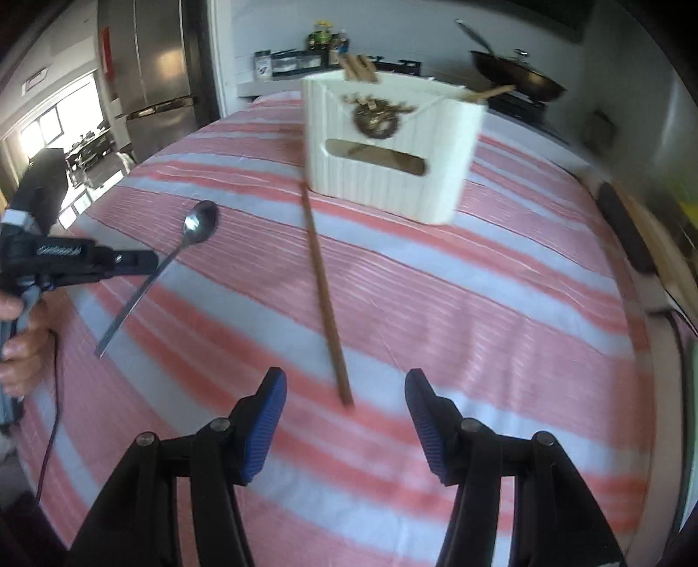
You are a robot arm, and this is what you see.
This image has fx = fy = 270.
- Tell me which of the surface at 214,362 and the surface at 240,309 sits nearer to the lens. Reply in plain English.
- Weighing the surface at 214,362 against the surface at 240,309 for camera distance, the nearer is the surface at 214,362.
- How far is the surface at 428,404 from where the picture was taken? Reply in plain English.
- The surface at 428,404 lies at roughly 8.9 cm from the camera.
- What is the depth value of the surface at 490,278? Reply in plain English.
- The camera is separated from the surface at 490,278 by 20.4 cm.
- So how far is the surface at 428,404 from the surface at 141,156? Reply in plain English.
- Measured in 3D, the distance from the surface at 428,404 to the surface at 141,156 is 180.3 cm.
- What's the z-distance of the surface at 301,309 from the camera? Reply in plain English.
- The picture puts the surface at 301,309 at a depth of 18.2 cm.
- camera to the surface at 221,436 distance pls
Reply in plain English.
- The surface at 221,436 sits 6.8 cm from the camera.
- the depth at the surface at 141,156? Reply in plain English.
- From where the picture was taken, the surface at 141,156 is about 106.2 cm away.
